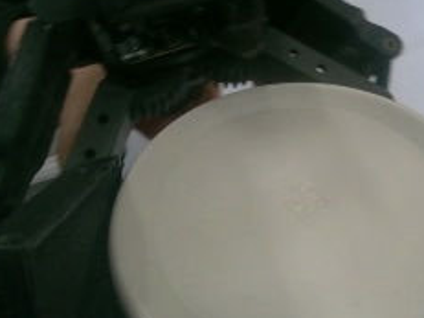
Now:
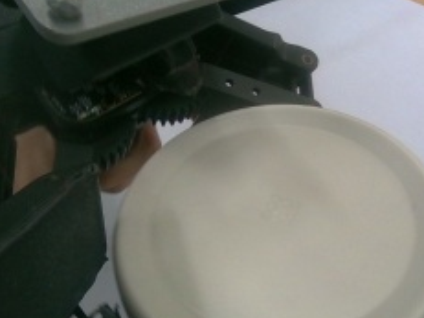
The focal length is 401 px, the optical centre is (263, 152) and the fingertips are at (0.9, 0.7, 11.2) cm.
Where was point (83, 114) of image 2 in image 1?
[128, 55]
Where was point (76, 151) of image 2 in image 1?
[116, 93]
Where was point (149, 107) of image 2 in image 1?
[202, 64]
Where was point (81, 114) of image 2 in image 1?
[126, 55]
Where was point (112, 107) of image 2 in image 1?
[160, 54]
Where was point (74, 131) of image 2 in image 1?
[119, 72]
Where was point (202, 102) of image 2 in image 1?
[260, 69]
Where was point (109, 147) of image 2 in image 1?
[151, 96]
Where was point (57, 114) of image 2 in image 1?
[105, 51]
